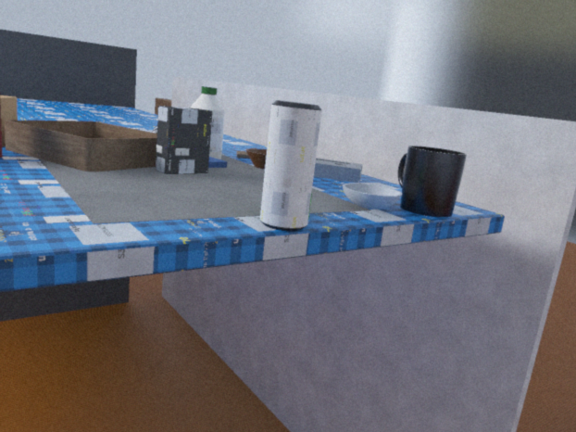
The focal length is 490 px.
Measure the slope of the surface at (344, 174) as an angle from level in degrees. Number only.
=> 90
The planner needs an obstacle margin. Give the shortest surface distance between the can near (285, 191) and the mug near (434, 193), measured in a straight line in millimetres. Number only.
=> 201
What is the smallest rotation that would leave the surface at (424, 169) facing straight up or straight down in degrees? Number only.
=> 89
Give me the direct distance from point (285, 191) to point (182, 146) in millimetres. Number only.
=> 310
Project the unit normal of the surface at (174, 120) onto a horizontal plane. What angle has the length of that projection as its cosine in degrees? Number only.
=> 0
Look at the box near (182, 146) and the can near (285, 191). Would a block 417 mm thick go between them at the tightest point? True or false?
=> false
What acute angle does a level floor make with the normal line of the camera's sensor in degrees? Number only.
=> 14
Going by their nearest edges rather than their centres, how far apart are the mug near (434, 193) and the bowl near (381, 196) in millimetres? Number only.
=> 7
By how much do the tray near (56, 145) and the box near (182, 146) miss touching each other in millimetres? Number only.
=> 23
